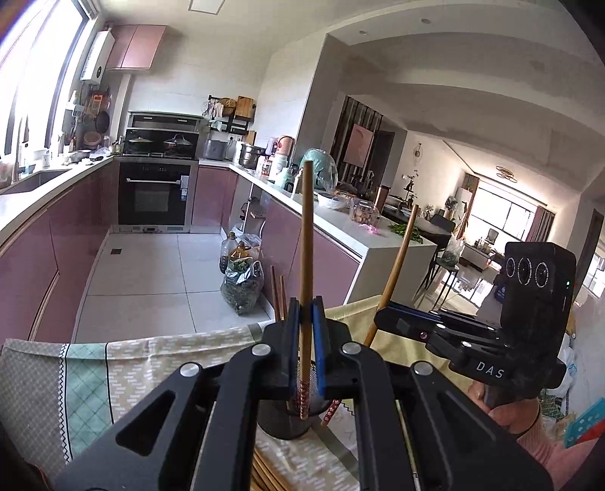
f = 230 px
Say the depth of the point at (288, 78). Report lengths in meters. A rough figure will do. around 1.89m
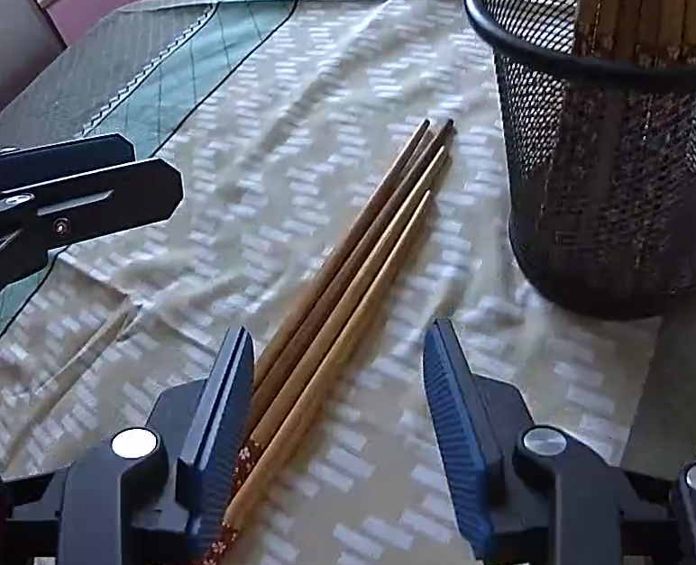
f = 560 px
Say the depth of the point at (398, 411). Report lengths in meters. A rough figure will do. around 0.18m
